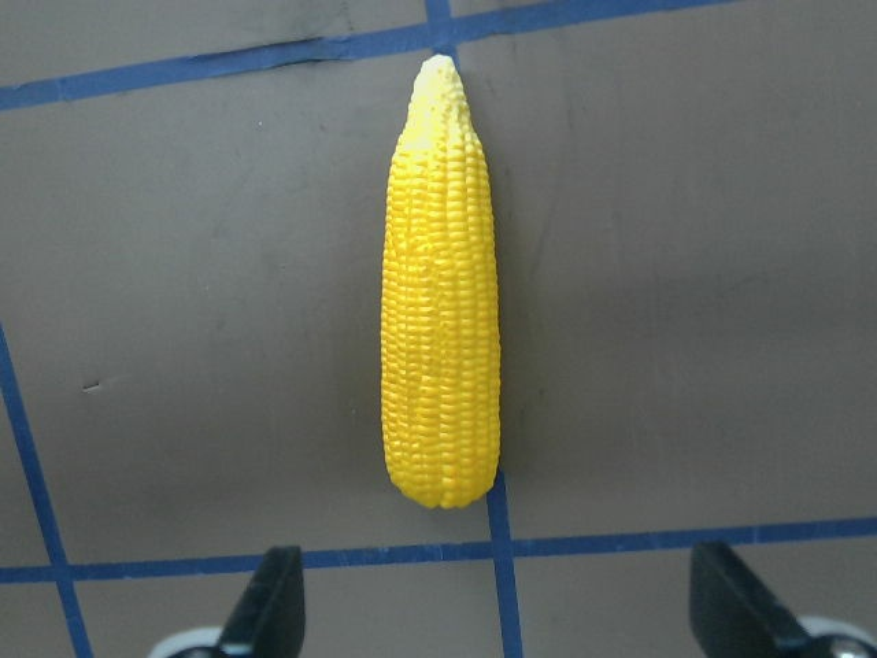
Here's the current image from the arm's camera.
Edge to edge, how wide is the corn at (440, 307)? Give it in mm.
about 46 millimeters
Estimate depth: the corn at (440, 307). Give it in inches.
about 9.7 inches
